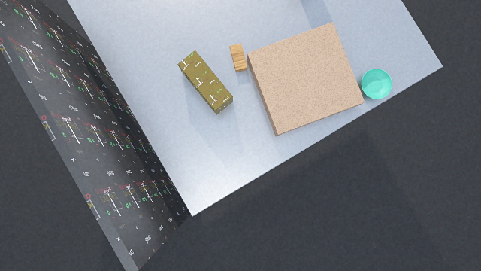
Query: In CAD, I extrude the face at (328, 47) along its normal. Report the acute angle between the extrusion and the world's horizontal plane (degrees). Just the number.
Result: 90
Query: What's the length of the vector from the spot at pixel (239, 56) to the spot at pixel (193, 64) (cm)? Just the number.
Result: 14.3
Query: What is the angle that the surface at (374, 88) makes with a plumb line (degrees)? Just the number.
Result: 90
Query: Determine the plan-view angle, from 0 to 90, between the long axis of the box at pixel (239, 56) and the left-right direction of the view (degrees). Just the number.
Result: 76
